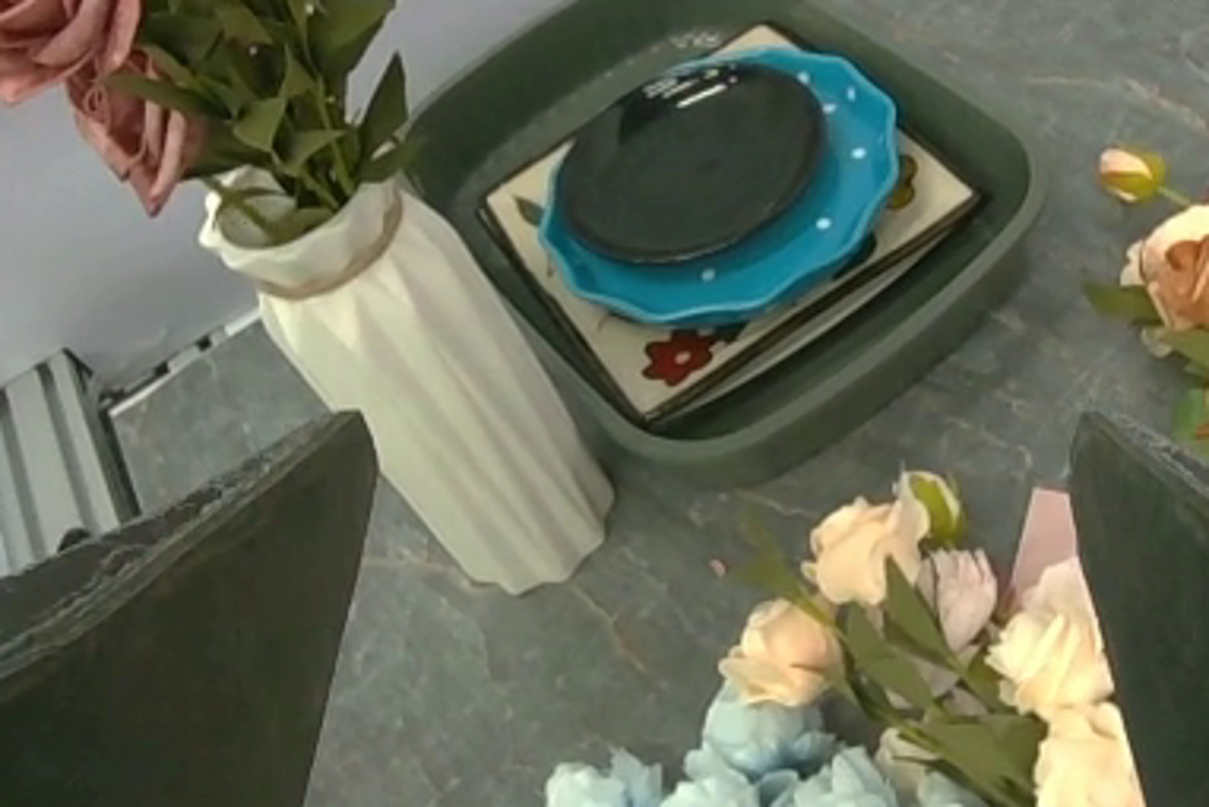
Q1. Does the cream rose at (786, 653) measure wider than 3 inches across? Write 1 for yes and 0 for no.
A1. 0

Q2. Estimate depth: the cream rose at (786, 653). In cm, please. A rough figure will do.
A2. 45 centimeters

